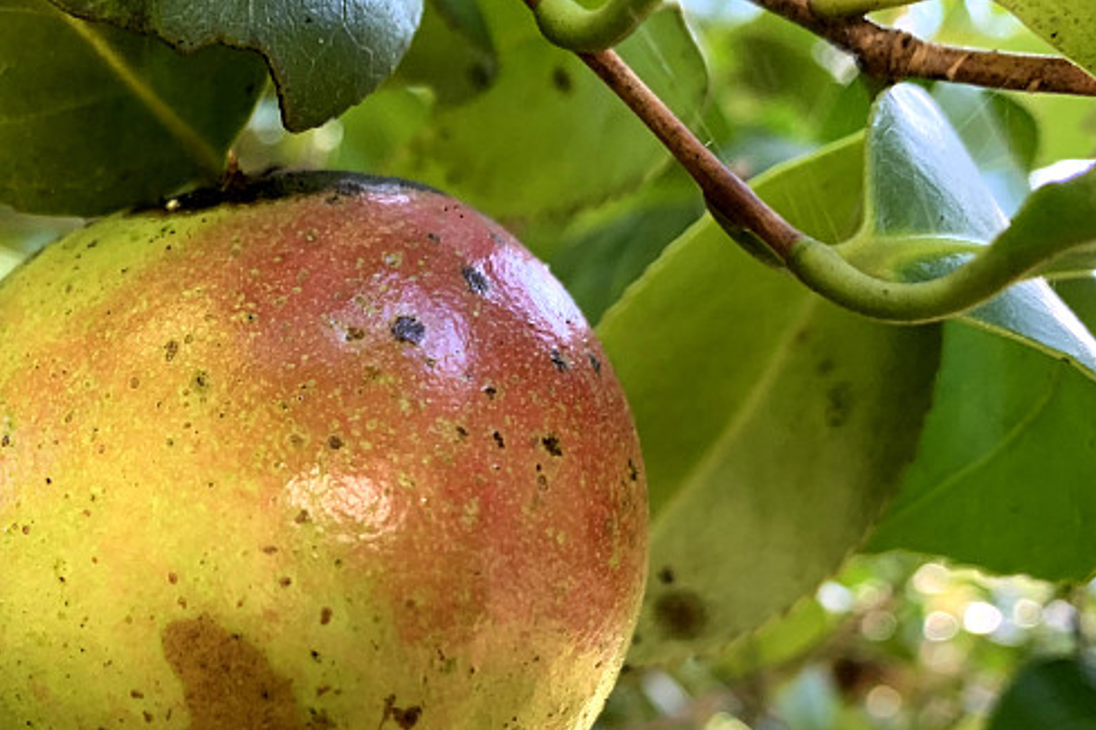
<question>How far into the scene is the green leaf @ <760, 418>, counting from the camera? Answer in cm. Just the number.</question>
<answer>14.1</answer>
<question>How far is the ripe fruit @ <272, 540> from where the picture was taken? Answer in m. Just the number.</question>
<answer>0.099</answer>
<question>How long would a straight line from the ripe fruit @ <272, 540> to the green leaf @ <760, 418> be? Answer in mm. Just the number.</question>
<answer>57</answer>
